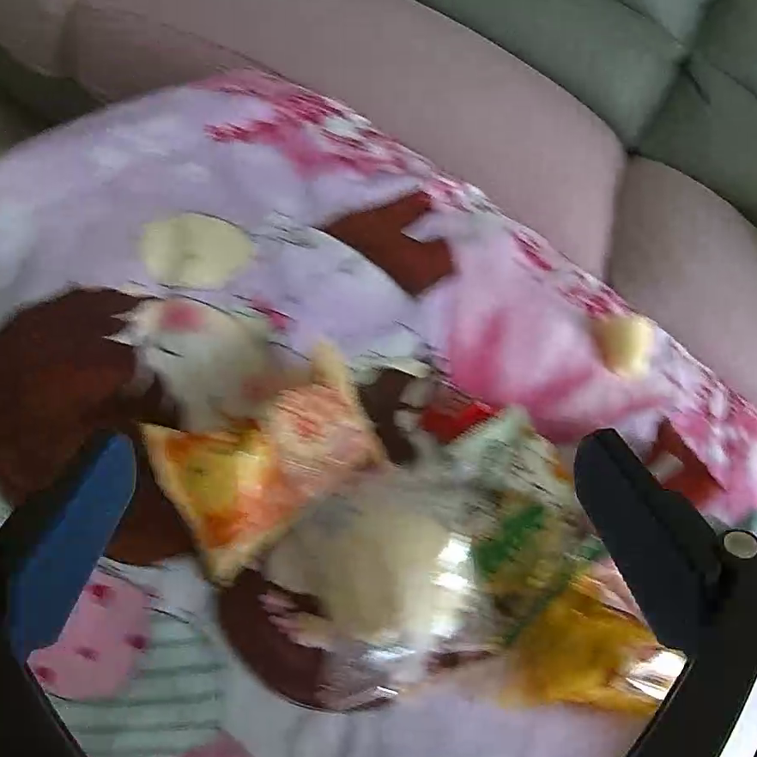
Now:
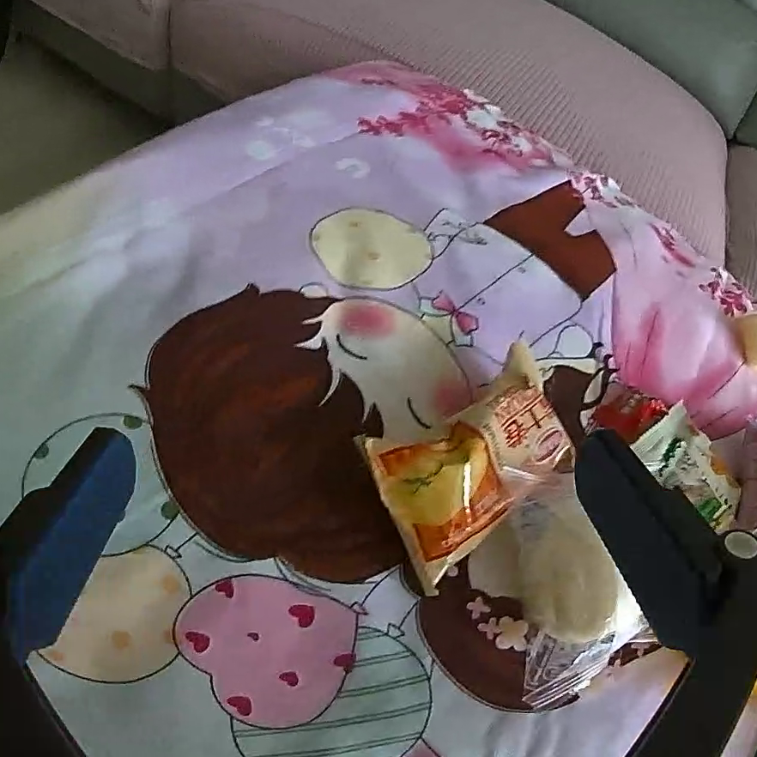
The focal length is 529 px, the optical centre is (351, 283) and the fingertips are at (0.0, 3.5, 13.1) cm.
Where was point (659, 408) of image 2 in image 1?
[483, 410]
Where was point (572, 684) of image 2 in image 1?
[376, 687]
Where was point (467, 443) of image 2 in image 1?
[247, 435]
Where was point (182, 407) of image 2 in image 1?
[5, 394]
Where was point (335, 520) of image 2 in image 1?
[136, 506]
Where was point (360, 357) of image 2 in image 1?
[173, 353]
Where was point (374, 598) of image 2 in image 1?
[166, 583]
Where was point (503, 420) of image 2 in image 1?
[292, 416]
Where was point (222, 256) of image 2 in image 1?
[58, 254]
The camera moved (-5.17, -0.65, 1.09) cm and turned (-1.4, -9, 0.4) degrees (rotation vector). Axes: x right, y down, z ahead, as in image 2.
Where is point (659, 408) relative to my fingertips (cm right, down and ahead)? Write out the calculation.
In image 1: (483, 410)
Lens distortion: too large to triangulate
Depth ≈ 24.7 cm
Right of the camera ≈ 16.8 cm
Down from the camera ≈ 6.8 cm
Offset = (right, down, depth) - fingertips = (16.8, 6.8, 24.7) - (0.0, 3.5, 13.1) = (16.8, 3.3, 11.6) cm
Between the fingers? no
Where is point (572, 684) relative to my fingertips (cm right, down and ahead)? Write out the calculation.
In image 1: (376, 687)
Lens distortion: too large to triangulate
Depth ≈ 15.1 cm
Right of the camera ≈ 8.8 cm
Down from the camera ≈ 15.9 cm
Offset = (right, down, depth) - fingertips = (8.8, 15.9, 15.1) - (0.0, 3.5, 13.1) = (8.8, 12.4, 2.0) cm
Between the fingers? no
